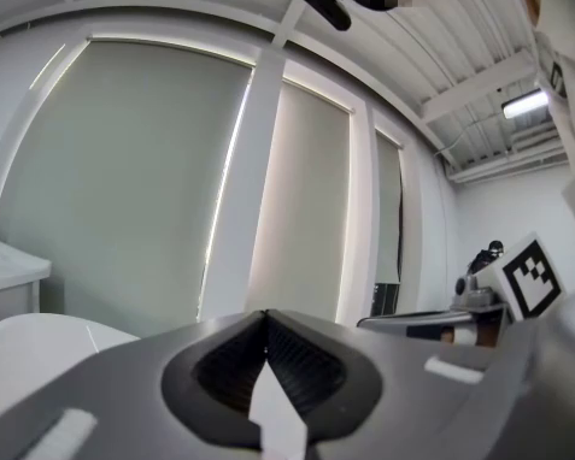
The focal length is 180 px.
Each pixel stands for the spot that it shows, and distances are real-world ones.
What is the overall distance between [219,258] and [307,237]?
623 millimetres

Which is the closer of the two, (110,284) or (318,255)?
(110,284)

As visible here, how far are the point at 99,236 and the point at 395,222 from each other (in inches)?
92.78

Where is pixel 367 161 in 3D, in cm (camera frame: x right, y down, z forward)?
(67.0, -55.6, 141.6)

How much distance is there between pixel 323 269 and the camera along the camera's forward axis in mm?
1277

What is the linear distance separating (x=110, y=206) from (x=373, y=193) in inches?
67.36

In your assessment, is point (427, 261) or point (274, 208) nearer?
point (274, 208)

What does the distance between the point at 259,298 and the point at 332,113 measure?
162.8cm

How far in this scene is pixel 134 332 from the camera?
26.96 inches

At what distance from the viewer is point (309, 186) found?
126.9 centimetres

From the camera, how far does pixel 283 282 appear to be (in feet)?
3.695

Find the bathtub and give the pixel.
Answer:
[29, 353]

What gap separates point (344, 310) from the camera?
1280 mm

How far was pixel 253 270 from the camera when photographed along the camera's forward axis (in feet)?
3.420

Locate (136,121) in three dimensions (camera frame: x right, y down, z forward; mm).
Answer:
(-882, -661, 751)

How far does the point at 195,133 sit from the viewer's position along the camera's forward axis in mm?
925

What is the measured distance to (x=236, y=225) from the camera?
0.873 metres
